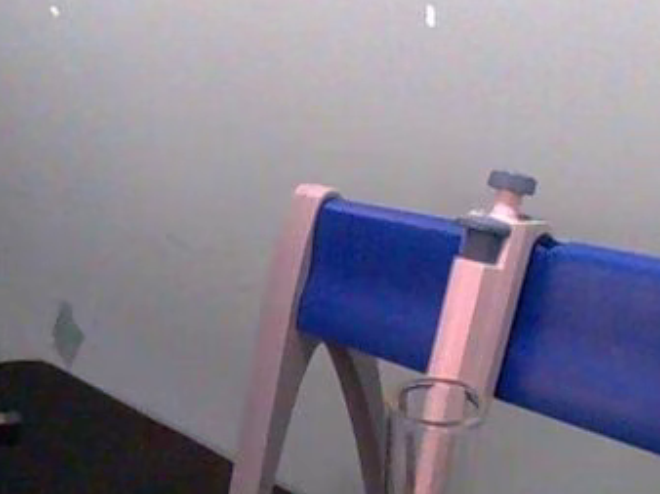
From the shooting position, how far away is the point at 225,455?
0.685 m

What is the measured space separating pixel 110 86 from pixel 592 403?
0.558 meters

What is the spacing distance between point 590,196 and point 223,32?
314 mm

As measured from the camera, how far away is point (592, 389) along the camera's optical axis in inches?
10.99

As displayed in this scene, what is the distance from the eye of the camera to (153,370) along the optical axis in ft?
2.456

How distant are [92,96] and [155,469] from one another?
343mm

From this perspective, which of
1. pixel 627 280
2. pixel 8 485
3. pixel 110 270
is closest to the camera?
pixel 627 280

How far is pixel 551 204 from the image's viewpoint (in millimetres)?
421

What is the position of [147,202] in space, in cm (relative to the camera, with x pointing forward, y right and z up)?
(70.2, -16.1, 3.8)

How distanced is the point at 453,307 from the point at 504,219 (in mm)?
38

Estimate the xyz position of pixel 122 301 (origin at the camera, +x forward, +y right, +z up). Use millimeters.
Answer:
(765, -202, -55)

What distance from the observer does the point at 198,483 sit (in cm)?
63.0

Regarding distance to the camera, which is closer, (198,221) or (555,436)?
(555,436)

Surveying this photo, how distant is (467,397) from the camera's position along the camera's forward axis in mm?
128

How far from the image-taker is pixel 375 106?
1.635 feet

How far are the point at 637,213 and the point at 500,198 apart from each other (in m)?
0.127

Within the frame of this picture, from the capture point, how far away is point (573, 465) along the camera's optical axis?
1.419 feet

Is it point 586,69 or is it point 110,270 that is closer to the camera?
point 586,69

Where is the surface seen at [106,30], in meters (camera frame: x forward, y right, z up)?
(0.699, -0.192, 0.186)

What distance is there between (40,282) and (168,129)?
0.323m

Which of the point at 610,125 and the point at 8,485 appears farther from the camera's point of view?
the point at 8,485

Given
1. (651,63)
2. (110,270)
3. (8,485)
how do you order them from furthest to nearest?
1. (110,270)
2. (8,485)
3. (651,63)

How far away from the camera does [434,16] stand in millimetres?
456
